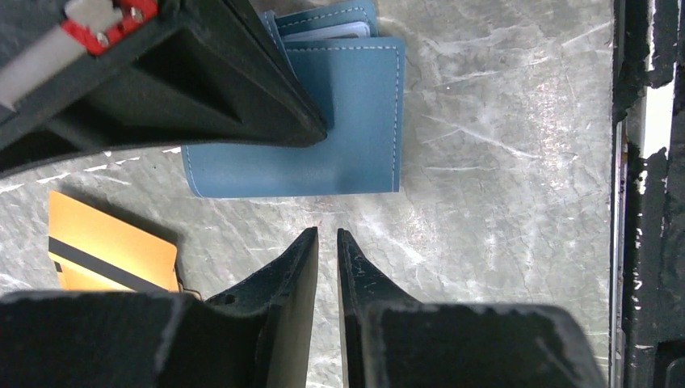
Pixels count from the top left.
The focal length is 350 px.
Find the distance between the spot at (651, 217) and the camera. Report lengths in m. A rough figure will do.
approx. 0.16 metres

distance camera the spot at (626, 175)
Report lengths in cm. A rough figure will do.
approx. 15 centimetres

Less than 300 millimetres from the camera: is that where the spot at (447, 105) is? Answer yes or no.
yes

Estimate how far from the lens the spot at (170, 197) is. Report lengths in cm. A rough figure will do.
approx. 20 centimetres

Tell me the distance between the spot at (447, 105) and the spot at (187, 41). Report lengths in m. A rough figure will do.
approx. 0.11 metres

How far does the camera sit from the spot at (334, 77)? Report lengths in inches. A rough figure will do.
approx. 6 inches

